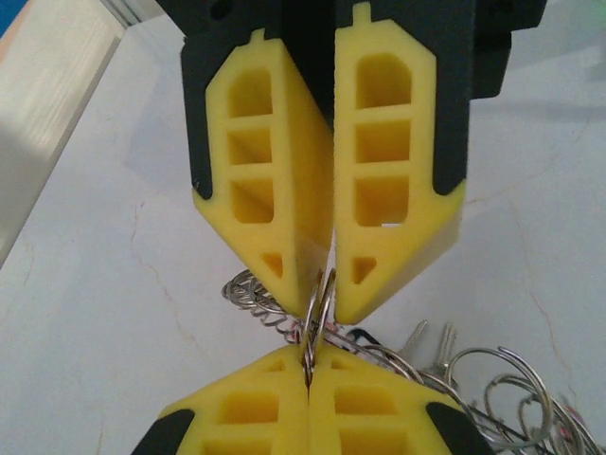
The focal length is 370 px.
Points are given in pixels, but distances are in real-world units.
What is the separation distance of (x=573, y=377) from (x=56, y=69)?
2.552 feet

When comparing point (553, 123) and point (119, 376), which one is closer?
point (553, 123)

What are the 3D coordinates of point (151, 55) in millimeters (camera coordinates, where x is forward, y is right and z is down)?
(611, -252, -283)

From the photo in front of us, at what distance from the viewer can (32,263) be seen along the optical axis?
475 mm

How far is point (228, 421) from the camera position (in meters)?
0.065

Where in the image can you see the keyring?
[248, 296]

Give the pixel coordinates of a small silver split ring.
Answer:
(323,301)

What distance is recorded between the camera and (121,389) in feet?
1.088

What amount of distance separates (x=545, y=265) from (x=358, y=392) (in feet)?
0.748

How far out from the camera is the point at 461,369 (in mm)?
236

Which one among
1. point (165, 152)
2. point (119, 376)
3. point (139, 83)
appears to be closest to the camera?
point (119, 376)

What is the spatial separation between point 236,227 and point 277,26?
0.151 ft

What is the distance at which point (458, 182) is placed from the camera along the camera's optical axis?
0.069 meters

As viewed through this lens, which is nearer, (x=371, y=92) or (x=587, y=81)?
(x=371, y=92)

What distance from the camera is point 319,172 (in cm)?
10.4

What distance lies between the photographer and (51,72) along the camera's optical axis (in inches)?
23.91

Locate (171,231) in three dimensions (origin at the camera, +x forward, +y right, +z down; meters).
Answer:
(0.399, -0.141, 0.005)

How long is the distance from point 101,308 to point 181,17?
36.9cm

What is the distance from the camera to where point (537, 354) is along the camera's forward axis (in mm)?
224
